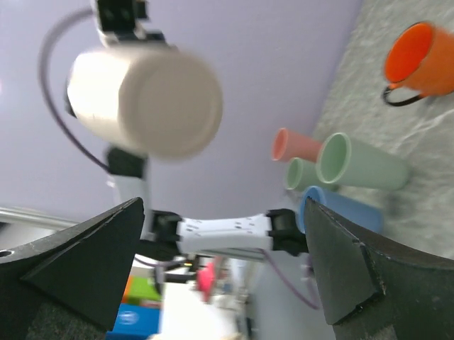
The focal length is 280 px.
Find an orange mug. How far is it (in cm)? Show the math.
Pixel: (418, 53)
Edge pixels: (418, 23), (418, 100)
Size in pixels = 100 − 23 = 77 px
True size ≈ 11.8 cm
Depth = focal length × true size ÷ size in pixels = 280 × 11.8 ÷ 77 = 42.9 cm
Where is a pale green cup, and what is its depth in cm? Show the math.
Pixel: (350, 162)
Edge pixels: (319, 156), (407, 166)
Size in pixels = √((407 − 319)² + (166 − 156)²) = 89 px
True size ≈ 14.5 cm
Depth = focal length × true size ÷ size in pixels = 280 × 14.5 ÷ 89 = 45.6 cm
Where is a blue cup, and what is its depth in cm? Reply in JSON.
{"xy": [362, 214], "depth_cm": 48.8}
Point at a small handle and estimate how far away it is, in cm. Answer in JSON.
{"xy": [390, 88], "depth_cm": 44.9}
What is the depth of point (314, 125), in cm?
83.9
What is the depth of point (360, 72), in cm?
66.7
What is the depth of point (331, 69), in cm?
79.0
